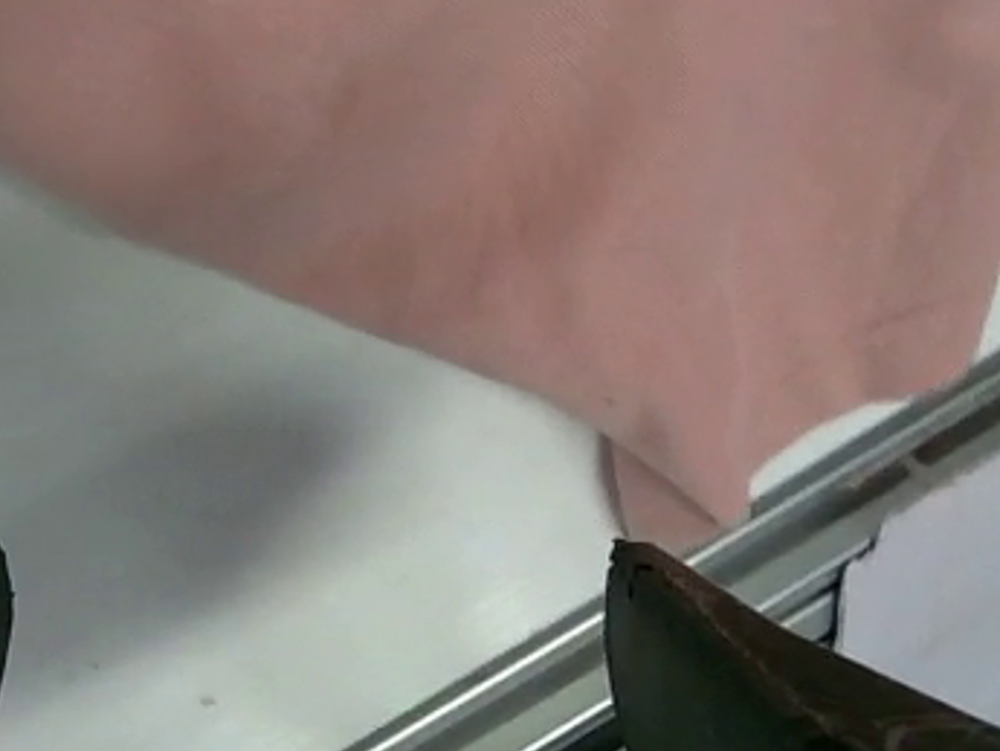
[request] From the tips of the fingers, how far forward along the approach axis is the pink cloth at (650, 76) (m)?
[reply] 0.071 meters.
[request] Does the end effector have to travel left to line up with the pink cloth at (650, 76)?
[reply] No.
